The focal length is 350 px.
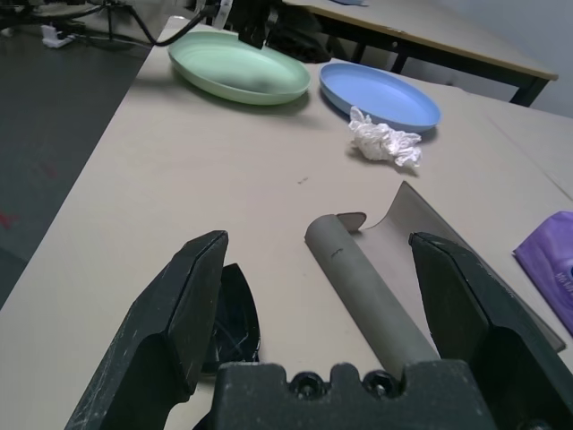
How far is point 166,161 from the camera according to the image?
300 mm

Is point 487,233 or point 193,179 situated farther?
point 487,233

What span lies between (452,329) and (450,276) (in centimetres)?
1.4

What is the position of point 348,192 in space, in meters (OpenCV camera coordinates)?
(0.065, -0.022, 0.343)

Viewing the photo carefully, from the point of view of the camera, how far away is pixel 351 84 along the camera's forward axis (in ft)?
1.794

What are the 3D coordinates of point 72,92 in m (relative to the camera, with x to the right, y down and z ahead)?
(-1.023, -0.592, 1.697)

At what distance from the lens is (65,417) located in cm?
15.4

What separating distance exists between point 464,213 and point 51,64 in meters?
2.178

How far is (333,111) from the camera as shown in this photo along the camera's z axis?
0.474 m

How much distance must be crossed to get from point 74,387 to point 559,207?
0.544 m

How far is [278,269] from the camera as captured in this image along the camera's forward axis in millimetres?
249

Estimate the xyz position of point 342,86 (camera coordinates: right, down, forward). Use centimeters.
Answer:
(9.2, -19.4, 53.2)

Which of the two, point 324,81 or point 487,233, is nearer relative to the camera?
point 487,233

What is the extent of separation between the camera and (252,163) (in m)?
0.333

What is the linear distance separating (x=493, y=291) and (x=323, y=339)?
0.487 feet

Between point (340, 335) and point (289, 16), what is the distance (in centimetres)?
31.0

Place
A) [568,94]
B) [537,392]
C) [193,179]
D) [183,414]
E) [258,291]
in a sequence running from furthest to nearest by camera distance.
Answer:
[568,94]
[193,179]
[258,291]
[183,414]
[537,392]

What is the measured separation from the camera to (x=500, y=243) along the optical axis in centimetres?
35.2

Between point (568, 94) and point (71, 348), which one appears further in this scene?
point (568, 94)

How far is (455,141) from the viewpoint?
517 mm

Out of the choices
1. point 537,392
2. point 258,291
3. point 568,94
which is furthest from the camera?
point 568,94

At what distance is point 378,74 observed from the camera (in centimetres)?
58.0
